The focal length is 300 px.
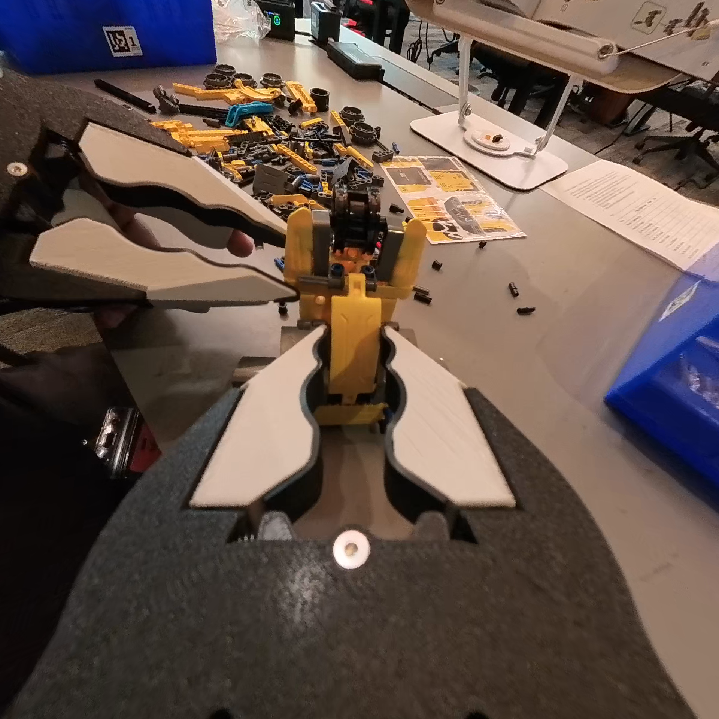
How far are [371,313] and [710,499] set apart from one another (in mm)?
270

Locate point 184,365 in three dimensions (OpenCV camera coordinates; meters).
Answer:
(-0.120, 0.004, 0.208)

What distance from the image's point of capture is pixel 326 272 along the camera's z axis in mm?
155

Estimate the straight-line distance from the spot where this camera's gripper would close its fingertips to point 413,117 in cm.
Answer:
54.2

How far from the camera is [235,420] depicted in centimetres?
8.3

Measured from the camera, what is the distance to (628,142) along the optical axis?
2820 millimetres

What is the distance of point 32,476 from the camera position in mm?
187

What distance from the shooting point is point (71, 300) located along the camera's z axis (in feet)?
0.39

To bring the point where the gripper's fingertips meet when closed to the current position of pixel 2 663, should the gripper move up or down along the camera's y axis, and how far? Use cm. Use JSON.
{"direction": "down", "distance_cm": 15.2}

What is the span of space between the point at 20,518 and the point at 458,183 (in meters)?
0.51

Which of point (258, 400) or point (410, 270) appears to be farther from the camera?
point (410, 270)

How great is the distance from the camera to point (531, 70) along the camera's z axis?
1.58 meters

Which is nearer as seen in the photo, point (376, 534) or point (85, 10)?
point (376, 534)

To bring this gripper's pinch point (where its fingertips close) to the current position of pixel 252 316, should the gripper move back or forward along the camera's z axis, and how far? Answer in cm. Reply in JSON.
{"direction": "forward", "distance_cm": 8.6}

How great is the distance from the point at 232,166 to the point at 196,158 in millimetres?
246

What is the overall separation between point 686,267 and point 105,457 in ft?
2.12

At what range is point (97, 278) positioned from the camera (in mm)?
121

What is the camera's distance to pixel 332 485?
179mm

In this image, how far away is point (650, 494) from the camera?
203mm

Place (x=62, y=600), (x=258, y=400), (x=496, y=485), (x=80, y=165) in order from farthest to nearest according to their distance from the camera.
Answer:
1. (x=62, y=600)
2. (x=80, y=165)
3. (x=258, y=400)
4. (x=496, y=485)

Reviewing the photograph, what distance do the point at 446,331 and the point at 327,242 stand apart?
15.0 centimetres

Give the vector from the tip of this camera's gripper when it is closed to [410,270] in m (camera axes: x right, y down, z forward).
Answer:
(0.027, -0.033, 0.008)

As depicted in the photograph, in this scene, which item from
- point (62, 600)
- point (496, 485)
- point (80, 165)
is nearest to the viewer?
point (496, 485)

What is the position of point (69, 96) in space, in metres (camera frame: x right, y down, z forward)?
(-0.124, -0.113, 0.129)

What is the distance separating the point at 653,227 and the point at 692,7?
220mm

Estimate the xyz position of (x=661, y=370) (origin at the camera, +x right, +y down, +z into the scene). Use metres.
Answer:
(0.190, 0.007, 0.190)

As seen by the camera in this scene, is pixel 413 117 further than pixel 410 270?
Yes
